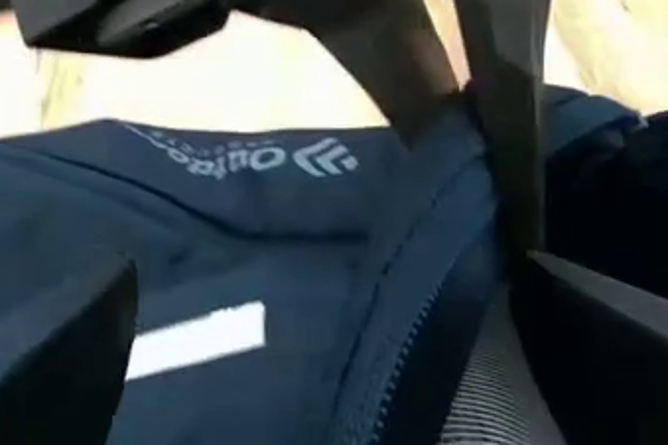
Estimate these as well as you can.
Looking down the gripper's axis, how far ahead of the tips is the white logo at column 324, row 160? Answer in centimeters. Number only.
17.2
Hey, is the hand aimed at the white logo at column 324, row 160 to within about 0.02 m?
No.
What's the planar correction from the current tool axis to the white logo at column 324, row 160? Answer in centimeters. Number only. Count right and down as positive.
(1.1, 3.4)
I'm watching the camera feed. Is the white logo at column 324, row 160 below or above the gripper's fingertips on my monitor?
Above.
